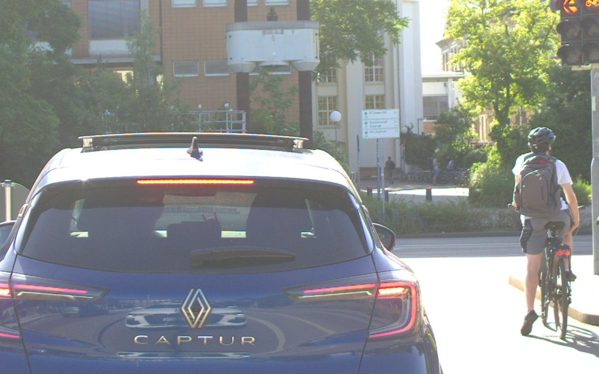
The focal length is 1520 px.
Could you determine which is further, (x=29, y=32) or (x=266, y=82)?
(x=266, y=82)

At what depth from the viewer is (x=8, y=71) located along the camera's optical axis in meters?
52.1

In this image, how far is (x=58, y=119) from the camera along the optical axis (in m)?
53.5

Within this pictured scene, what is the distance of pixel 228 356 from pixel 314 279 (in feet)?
1.38

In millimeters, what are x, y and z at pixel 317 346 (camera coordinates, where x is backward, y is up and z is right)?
(-4904, -511, 59)

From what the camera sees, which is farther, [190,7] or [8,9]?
[190,7]

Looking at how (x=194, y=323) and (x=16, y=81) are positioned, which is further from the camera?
(x=16, y=81)

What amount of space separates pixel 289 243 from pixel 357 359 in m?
0.43

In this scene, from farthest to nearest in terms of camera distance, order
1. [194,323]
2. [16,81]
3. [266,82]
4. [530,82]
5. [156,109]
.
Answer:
1. [530,82]
2. [266,82]
3. [16,81]
4. [156,109]
5. [194,323]

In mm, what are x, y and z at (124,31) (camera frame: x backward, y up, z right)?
(-79238, 8132, -9175)

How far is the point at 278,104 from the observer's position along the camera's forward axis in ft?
219

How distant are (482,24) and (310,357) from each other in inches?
2963

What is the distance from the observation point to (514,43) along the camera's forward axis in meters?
76.1

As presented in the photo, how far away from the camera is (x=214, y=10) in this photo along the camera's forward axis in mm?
79323

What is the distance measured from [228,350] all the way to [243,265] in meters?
0.28

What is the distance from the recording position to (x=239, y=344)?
488 centimetres

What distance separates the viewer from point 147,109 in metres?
41.0

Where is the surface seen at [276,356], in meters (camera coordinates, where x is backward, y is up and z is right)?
(-4.90, -0.55, -0.08)

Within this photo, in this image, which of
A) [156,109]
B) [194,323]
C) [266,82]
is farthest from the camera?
[266,82]

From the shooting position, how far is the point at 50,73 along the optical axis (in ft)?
207

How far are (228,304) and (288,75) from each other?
6208 centimetres

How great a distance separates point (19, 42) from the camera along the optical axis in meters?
53.5

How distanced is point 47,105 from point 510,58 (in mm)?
29419
